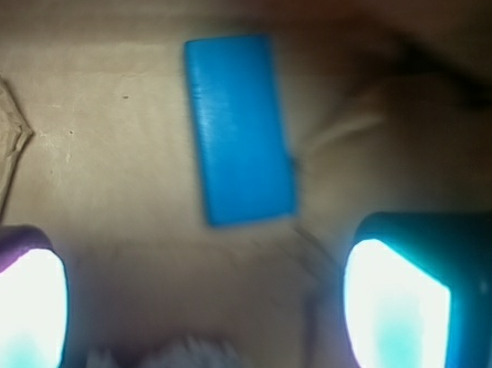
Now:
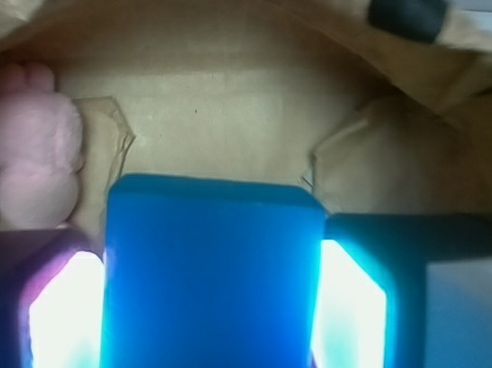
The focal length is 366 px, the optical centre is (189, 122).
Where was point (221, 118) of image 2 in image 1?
[162, 108]
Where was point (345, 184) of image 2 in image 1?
[339, 199]
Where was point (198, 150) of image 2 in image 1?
[128, 154]
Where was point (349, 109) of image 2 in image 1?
[340, 96]
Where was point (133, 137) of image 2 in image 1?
[30, 134]
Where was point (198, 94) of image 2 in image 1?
[129, 73]
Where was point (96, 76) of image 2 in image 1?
out of view
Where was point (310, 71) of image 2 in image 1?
[284, 43]
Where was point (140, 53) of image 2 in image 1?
[46, 14]
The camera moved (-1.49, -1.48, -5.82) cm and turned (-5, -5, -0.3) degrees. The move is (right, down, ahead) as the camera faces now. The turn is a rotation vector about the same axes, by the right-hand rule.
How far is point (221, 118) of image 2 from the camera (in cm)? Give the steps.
In image 1: (162, 108)
Lens distortion: small
With the camera's turn undone = (162, 108) rotated by (5, 5, 0.3) degrees = (194, 76)
Shift in y = 76 - 118 = -42 px
Pixels from centre = 76 - 122 = -46 px
Depth = (focal length * move down - pixels from centre * move ahead) / shift = (366 * (-1.48) - (-46) * (-5.82)) / (-42) = (-541.68 - 267.72) / (-42) = -809.4 / (-42) = 19.3 cm
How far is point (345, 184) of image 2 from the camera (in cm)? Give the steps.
In image 1: (339, 199)
Lens distortion: small
With the camera's turn undone = (339, 199) rotated by (5, 5, 0.3) degrees = (375, 169)
Shift in x = 375 - 345 = 30 px
Pixels from centre = 375 - 189 = 186 px
Depth = (focal length * move right - pixels from centre * move ahead) / shift = (366 * (-1.49) - 186 * (-5.82)) / 30 = (-545.34 - (-1082.52)) / 30 = 537.18 / 30 = 17.9 cm
